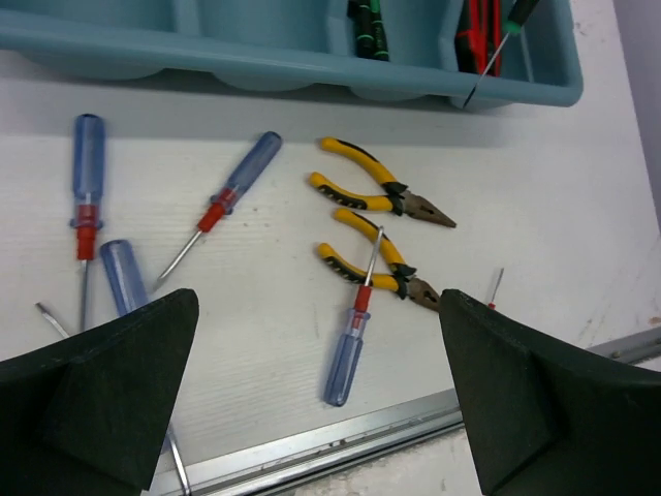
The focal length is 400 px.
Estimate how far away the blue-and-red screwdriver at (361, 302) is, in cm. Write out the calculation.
True span ≈ 15.6 cm
Edge pixels: (332, 405), (383, 229)
Span in the image = √((383 − 332)² + (405 − 229)²) = 183 px
Distance from the camera = focal length × true span ÷ span in the image = 400 × 15.6 ÷ 183 = 34.1 cm
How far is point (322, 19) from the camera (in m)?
0.333
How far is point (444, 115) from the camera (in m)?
0.441
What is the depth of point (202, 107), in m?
0.327
